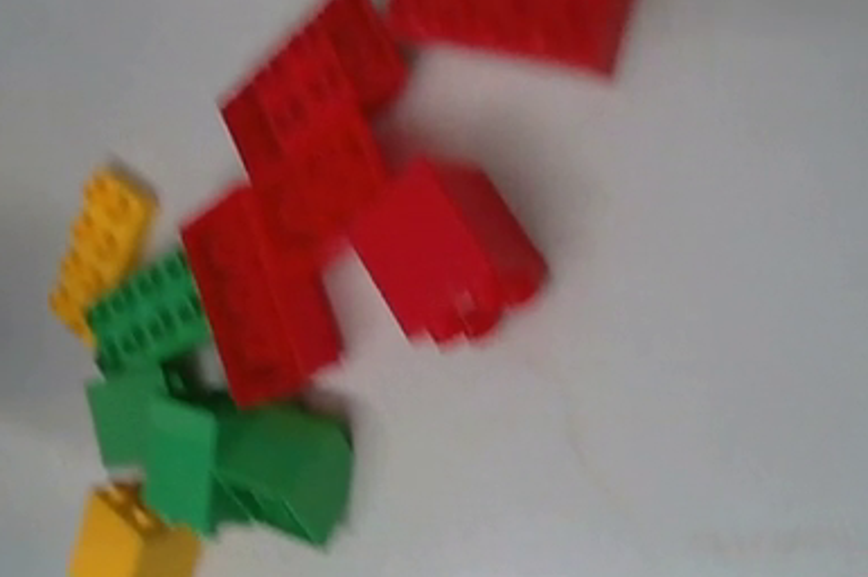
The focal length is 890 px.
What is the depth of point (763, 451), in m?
0.21
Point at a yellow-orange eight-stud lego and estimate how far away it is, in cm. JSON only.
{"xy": [116, 217], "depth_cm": 32.9}
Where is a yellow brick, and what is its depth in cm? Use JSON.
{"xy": [134, 562], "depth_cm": 29.9}
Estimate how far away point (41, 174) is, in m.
0.38
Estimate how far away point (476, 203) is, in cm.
23.3
